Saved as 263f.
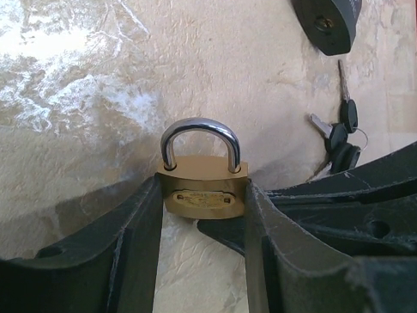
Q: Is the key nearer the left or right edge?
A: right
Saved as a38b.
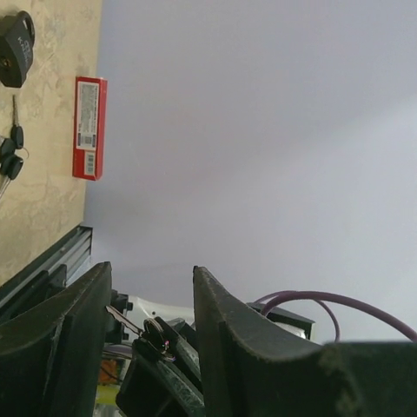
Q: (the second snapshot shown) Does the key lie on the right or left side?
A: left
